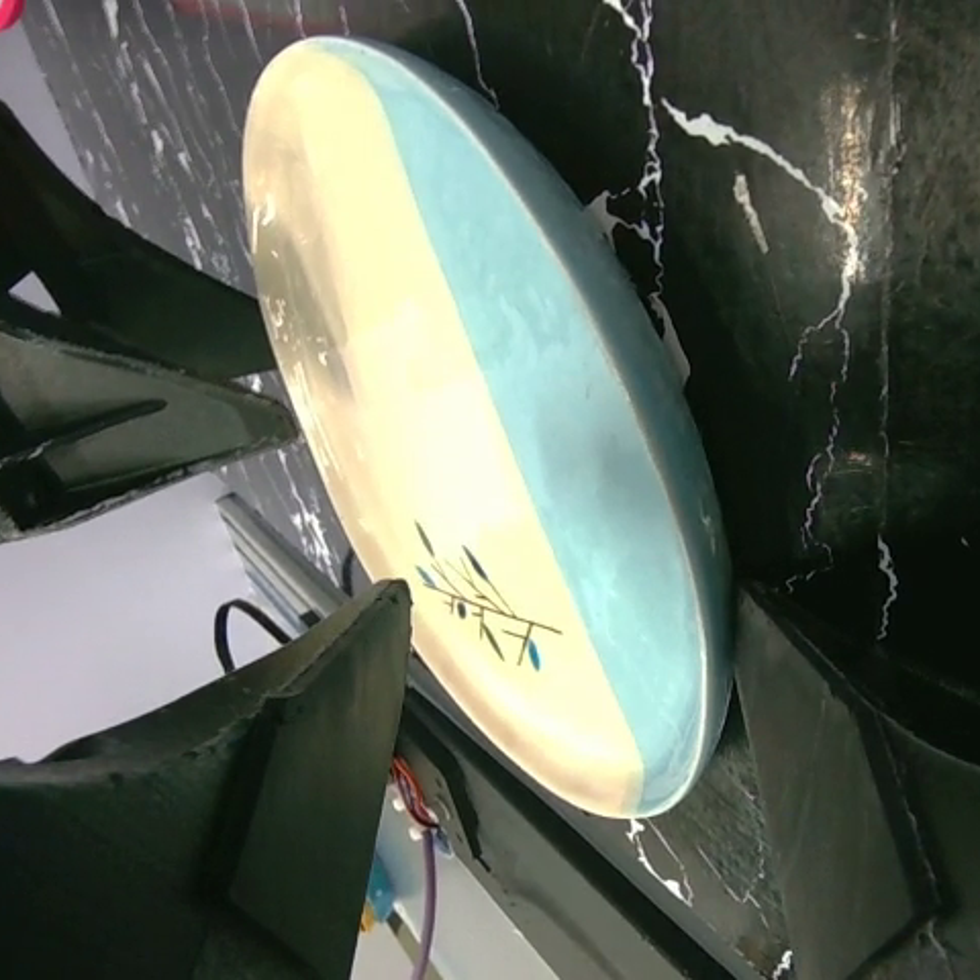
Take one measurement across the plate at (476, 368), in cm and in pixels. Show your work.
Real size ≈ 18.1 cm
Edge pixels: (337, 40), (661, 809)
Size in the image = √((661 − 337)² + (809 − 40)²) = 834 px
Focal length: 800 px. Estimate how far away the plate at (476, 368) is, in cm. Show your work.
Depth = focal length × real size / size in the image = 800 × 18.1 / 834 = 17.4 cm
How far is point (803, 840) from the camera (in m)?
0.10
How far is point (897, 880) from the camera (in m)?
0.07
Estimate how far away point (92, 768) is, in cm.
6.5
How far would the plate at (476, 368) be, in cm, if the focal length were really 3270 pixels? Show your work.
Depth = focal length × real size / size in the image = 3270 × 18.1 / 834 = 71.0 cm
